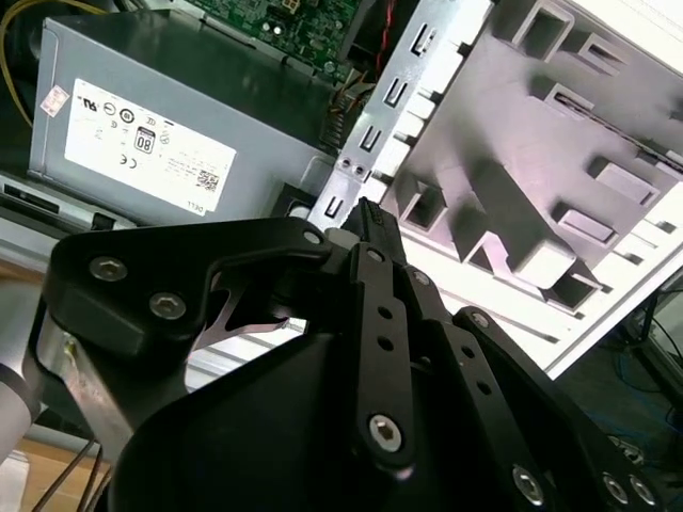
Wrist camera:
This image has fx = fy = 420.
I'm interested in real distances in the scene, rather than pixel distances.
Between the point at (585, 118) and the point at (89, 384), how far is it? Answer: 376 millimeters
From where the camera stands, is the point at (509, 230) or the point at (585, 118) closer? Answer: the point at (509, 230)
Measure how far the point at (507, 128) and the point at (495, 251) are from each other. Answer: 117 millimeters
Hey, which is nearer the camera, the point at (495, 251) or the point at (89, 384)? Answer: the point at (89, 384)
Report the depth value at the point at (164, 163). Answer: 209 millimeters
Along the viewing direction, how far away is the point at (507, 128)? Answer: 341 millimeters
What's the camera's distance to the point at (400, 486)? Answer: 63 millimeters
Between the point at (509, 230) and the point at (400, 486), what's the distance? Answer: 244 millimeters
